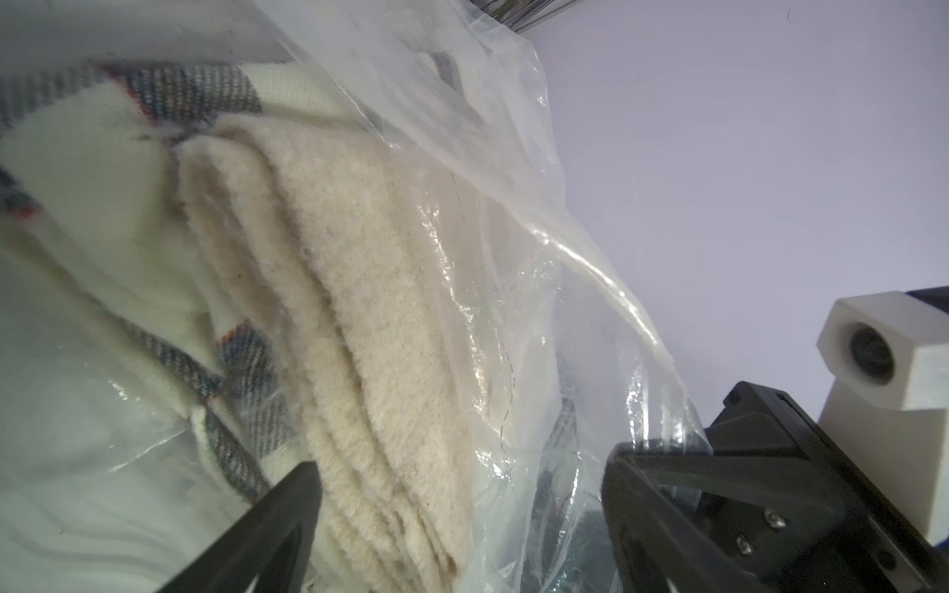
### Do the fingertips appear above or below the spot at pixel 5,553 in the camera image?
above

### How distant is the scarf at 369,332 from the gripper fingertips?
3.2 in

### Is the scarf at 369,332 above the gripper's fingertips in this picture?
yes

